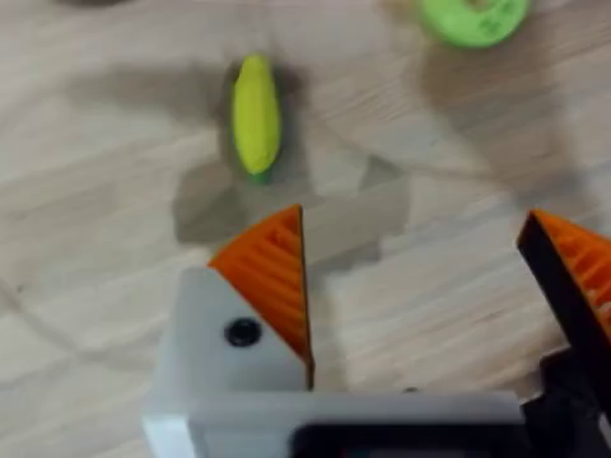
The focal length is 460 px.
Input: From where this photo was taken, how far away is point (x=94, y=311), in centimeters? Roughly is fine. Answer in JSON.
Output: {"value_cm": 34}
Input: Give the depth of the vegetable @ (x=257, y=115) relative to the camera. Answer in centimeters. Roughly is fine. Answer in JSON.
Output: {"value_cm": 34}
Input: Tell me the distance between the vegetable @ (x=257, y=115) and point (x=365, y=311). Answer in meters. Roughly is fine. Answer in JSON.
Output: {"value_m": 0.18}
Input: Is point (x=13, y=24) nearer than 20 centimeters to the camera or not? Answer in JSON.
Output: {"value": false}
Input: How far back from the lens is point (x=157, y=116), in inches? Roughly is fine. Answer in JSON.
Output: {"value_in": 14}
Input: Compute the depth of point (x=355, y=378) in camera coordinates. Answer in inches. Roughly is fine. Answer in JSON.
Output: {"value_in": 15}
